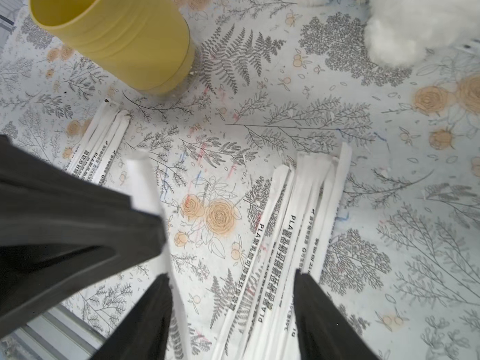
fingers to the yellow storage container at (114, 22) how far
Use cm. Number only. 21.7
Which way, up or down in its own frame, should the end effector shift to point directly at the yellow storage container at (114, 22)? up
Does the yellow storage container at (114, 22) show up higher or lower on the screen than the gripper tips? higher
